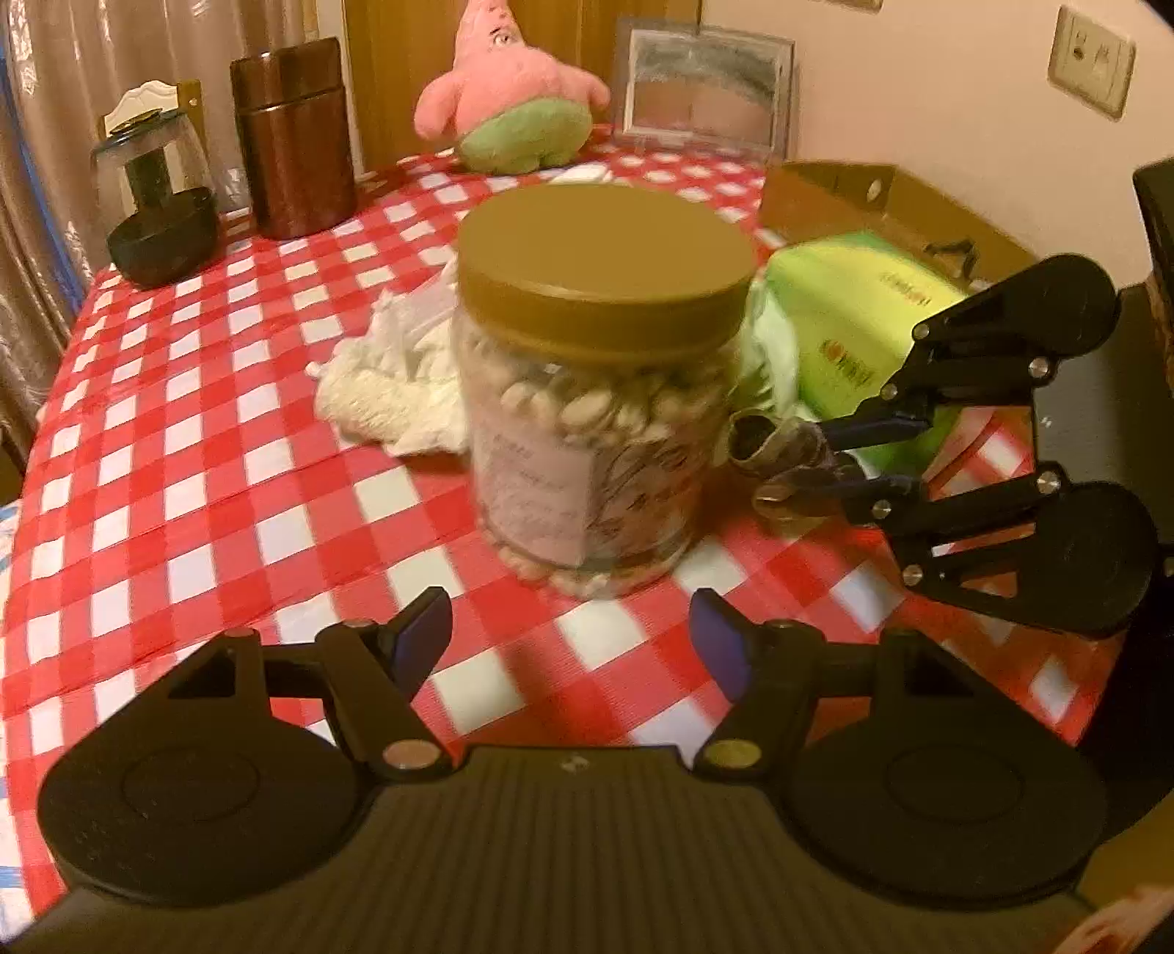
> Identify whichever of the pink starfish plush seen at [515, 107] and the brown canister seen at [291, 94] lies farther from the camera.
The pink starfish plush
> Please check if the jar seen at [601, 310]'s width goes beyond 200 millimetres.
No
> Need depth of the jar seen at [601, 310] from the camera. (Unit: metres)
~0.131 metres
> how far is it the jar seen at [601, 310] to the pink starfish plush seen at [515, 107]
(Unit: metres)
~0.465 metres
